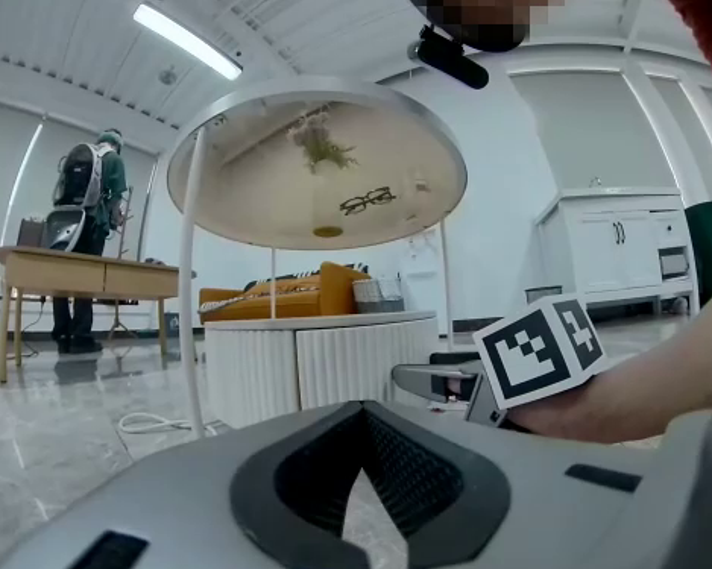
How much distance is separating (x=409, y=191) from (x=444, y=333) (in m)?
1.20

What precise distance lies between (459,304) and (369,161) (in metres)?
1.59

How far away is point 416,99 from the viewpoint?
198.3cm

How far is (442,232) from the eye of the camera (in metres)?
0.54

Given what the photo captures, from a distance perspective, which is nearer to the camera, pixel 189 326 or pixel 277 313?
pixel 189 326

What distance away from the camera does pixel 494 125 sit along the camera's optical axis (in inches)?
64.79

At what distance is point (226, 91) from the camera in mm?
2164

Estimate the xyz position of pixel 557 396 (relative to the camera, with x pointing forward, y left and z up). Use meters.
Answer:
(0.116, -0.137, -0.076)

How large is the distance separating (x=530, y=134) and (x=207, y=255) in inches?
164.51

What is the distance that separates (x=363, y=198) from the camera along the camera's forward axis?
484 mm

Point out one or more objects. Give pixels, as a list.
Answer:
- wooden table (72, 270)
- white cabinet (618, 254)

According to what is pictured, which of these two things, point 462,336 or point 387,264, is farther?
point 387,264

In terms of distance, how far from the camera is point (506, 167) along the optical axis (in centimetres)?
159.2

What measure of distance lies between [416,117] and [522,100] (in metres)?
2.50

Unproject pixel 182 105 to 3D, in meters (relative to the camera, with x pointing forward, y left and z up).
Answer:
(2.171, 2.303, 2.409)

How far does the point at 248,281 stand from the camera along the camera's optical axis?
2.77 meters

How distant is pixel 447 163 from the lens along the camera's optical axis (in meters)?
0.32

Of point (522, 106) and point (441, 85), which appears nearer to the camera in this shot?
point (522, 106)
